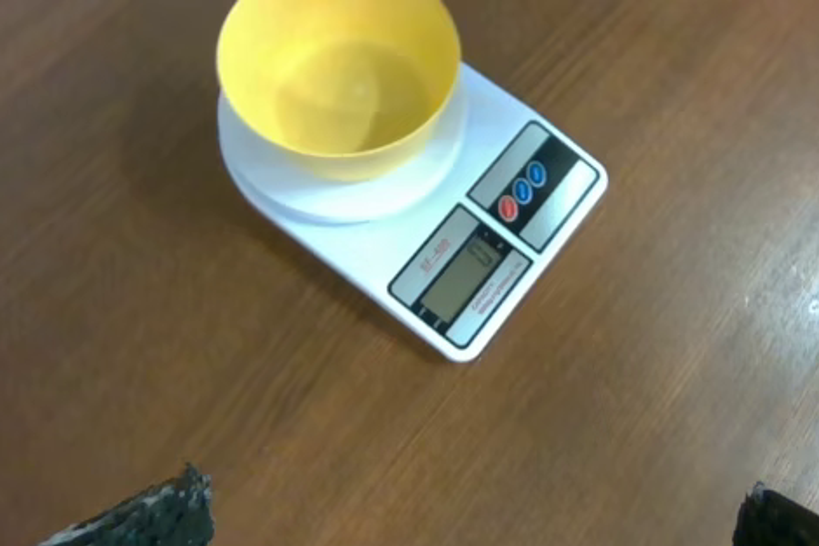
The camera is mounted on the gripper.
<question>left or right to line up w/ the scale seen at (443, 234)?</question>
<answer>Left</answer>
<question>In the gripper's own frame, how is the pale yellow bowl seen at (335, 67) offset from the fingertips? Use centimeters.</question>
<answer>Left: 8.4 cm; up: 5.7 cm; forward: 28.2 cm</answer>
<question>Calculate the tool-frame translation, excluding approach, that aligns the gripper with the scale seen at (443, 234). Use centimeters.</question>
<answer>Left: 2.2 cm; down: 2.9 cm</answer>
